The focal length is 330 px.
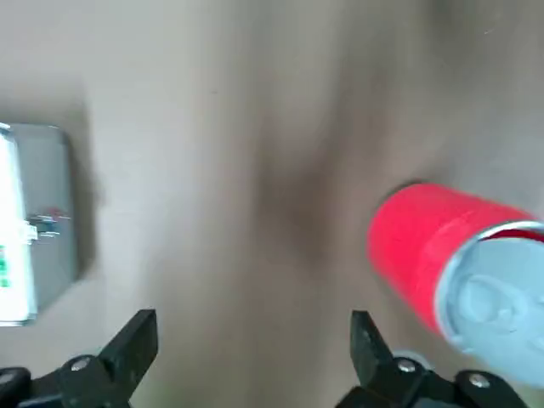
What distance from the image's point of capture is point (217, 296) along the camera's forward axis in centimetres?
55.8

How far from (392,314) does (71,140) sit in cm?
59.9

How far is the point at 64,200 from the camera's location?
0.483 metres

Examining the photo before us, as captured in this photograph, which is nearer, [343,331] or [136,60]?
[136,60]

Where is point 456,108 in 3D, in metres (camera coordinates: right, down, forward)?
(0.288, -0.158, 0.515)

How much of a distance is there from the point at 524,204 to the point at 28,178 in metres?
0.747

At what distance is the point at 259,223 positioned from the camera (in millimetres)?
535

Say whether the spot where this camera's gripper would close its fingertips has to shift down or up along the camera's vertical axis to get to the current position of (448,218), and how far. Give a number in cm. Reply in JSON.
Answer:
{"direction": "up", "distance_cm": 4.0}

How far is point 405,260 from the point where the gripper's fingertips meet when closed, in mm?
305

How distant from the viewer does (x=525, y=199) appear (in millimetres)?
556

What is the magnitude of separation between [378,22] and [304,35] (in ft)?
0.364

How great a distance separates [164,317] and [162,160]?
0.266 meters

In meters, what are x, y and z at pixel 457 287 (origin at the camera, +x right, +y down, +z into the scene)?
(0.200, 0.086, 0.356)

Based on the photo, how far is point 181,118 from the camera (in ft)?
1.615

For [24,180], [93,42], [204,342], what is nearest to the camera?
[24,180]

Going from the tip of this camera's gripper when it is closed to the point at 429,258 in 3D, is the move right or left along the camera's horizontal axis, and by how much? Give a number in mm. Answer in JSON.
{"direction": "right", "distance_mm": 183}

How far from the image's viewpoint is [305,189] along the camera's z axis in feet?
1.731

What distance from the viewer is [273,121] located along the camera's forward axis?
1.645 ft

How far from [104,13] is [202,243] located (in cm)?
36.0

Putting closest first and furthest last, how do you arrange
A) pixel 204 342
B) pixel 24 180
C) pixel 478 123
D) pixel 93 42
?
pixel 24 180
pixel 93 42
pixel 478 123
pixel 204 342

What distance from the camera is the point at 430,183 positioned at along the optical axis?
1.767 feet

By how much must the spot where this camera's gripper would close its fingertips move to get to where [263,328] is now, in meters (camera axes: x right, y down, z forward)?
(-0.010, 0.159, 0.420)

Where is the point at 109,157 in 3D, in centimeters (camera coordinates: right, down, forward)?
(-24.9, -7.7, 49.7)

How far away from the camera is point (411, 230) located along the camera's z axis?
1.368 feet

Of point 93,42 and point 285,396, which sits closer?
point 93,42

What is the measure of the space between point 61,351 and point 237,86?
1.749 ft
